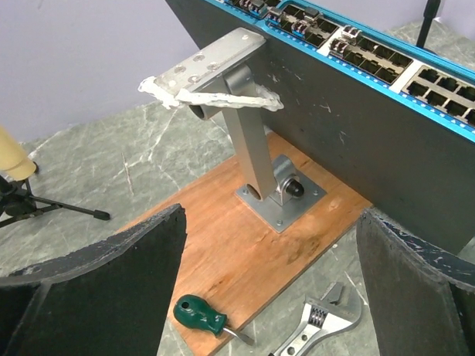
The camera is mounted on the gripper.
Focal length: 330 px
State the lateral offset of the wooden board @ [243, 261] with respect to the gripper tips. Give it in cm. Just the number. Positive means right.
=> -4.9
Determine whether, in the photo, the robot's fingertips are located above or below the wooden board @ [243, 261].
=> above
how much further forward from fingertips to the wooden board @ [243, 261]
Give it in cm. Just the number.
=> 10.5
